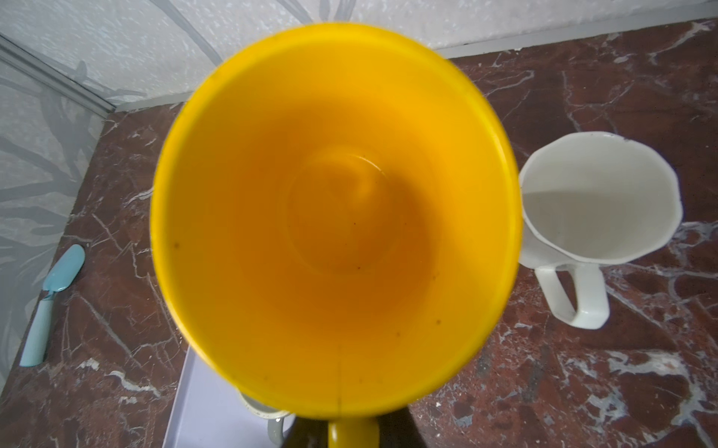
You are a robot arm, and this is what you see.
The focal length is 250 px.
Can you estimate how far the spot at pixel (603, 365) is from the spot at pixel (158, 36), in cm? 71.9 centimeters.
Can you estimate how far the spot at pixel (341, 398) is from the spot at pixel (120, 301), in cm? 54.2 centimeters.
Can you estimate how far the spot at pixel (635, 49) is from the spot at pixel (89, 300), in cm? 86.0 centimeters.
